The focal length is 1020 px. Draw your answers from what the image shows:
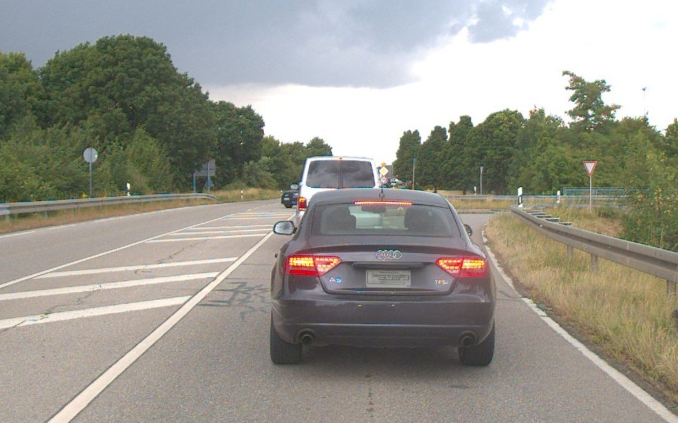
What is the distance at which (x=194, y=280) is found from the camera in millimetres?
15200

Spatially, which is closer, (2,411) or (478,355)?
(2,411)

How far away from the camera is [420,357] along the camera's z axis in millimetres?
7829

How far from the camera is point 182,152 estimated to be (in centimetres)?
7518

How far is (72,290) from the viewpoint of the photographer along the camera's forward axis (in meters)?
13.6

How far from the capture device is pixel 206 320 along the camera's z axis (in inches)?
431

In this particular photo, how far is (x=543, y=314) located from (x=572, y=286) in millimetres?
1385

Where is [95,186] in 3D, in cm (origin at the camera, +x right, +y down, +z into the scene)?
(-1023, -99, 4308)

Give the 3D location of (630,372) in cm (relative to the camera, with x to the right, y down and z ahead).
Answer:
(232, 122, 811)

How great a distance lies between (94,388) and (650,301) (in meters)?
6.59

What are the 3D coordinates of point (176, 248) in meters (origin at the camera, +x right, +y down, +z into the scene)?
(-3.53, 0.75, 22.28)

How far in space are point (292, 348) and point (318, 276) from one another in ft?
2.42

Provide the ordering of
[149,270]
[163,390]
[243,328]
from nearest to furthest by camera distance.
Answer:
[163,390], [243,328], [149,270]

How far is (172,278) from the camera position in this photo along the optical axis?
50.8ft

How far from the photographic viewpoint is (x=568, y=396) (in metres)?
7.17

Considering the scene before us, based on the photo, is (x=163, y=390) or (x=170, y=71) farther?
(x=170, y=71)

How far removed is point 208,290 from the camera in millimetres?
13936

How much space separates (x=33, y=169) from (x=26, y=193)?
115cm

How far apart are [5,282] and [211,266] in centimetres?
388

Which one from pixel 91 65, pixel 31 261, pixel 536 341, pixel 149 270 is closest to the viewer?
pixel 536 341

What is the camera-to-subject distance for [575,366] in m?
8.38

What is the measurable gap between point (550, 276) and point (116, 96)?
65.2 m
